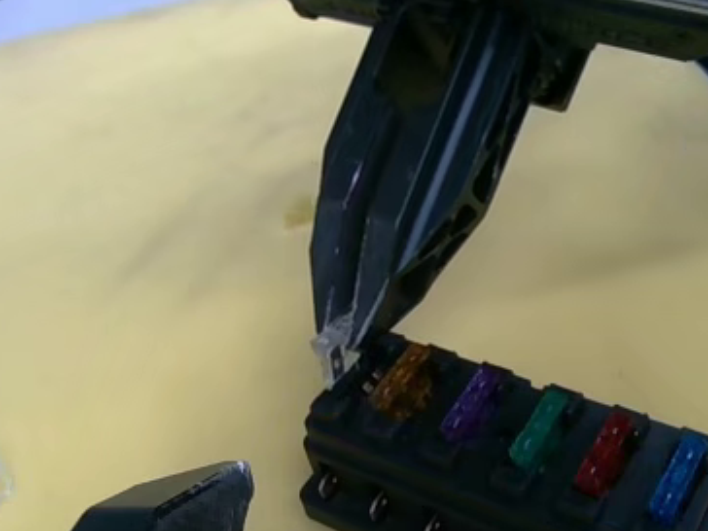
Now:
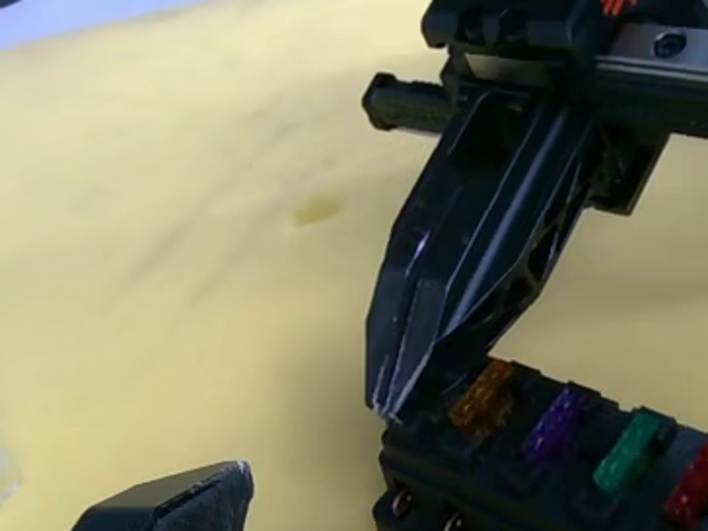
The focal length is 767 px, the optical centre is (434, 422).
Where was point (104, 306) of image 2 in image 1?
[92, 308]
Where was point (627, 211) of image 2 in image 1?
moved
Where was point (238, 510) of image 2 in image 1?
on the gripper
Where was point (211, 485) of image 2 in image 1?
on the gripper
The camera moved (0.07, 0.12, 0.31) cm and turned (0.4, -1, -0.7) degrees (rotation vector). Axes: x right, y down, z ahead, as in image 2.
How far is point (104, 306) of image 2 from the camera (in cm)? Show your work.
Same point in image 1: (92, 308)
Lens distortion: small
Without the rotation = (92, 308) rotated by (-0.4, 1, 0.7) degrees = (110, 310)
Shift in x = 110 - 104 = 6 px, too small to triangulate
Depth by eye ≈ 26.0 cm
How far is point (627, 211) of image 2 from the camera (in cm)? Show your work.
Same point in image 1: it moved, so can't triangulate
Depth by eye ≈ 18.4 cm
